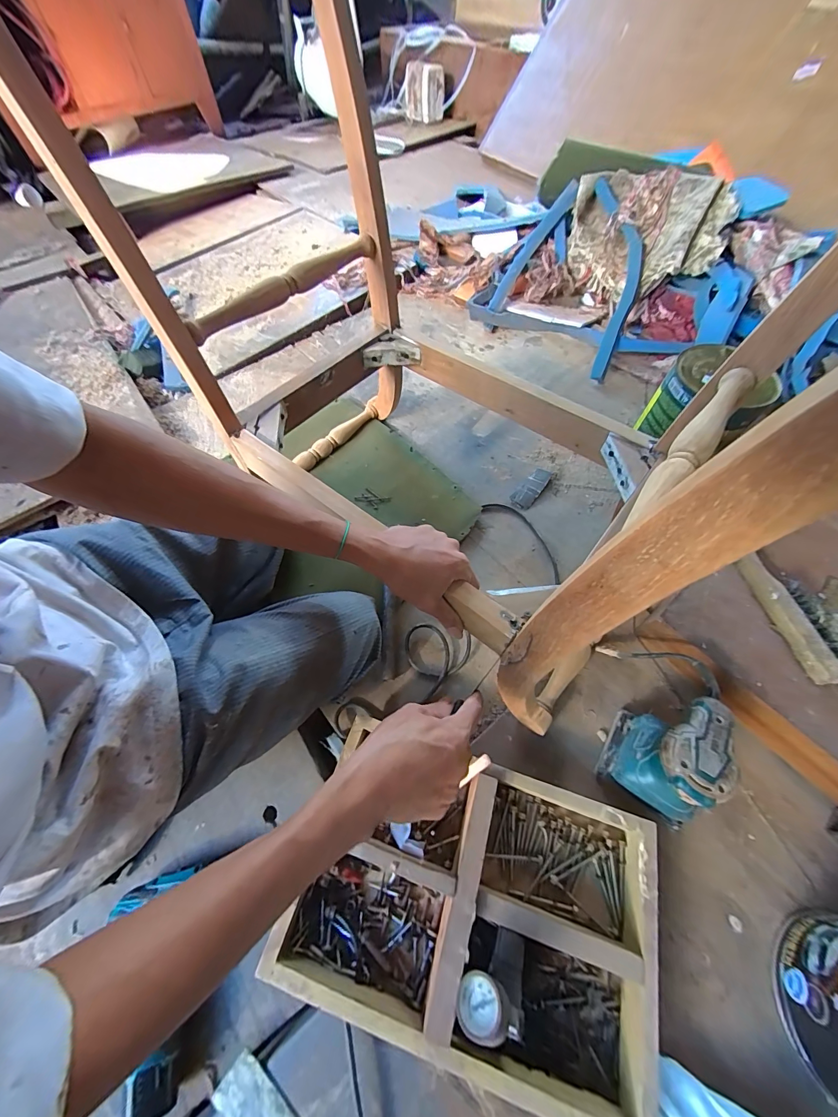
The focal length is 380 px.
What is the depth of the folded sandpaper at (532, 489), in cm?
77.0
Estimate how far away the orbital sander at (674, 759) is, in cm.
46.4
